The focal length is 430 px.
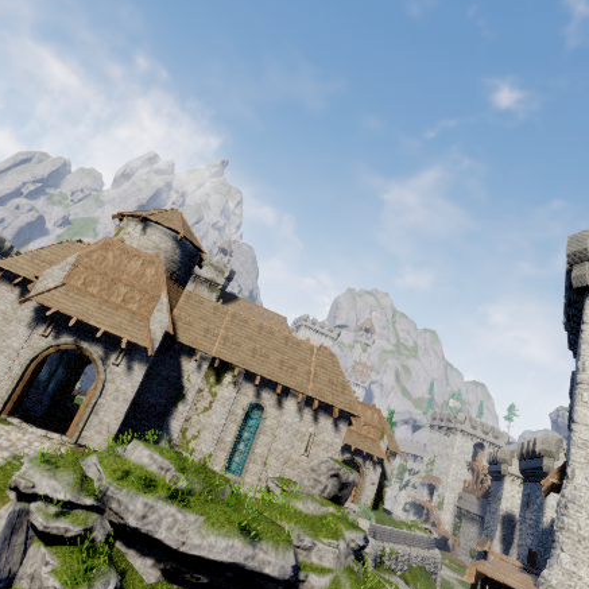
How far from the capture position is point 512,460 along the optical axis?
6141cm

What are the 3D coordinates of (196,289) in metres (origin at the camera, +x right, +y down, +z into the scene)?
(-15.43, -1.08, 67.25)

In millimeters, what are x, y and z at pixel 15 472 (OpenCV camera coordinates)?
(-9080, 5695, 14535)

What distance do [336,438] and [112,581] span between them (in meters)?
15.3

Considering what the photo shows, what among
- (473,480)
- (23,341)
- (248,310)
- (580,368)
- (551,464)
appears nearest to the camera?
(23,341)

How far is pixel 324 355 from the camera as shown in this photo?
28.2 meters

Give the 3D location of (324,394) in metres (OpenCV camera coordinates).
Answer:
(1.70, 5.71, 26.10)

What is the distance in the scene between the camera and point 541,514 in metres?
43.5

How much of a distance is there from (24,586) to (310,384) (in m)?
16.0

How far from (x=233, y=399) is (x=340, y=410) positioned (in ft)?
21.0

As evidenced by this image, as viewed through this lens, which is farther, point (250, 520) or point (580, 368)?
point (580, 368)

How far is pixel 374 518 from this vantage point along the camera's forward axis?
40571mm

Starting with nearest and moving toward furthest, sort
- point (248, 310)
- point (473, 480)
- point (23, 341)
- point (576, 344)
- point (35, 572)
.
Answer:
point (35, 572) → point (23, 341) → point (576, 344) → point (248, 310) → point (473, 480)

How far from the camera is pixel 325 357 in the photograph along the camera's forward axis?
28079 millimetres

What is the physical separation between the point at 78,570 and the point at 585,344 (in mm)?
22926

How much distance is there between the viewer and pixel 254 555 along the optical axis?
15.3 metres

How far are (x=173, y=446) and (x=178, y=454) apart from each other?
23.1 feet

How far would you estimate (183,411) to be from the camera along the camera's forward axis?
23792 millimetres

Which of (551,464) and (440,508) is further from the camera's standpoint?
(440,508)

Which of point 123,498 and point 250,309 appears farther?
point 250,309

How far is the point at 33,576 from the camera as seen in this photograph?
12.8m

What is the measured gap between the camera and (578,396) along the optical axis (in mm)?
21276

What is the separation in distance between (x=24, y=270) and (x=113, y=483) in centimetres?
1387
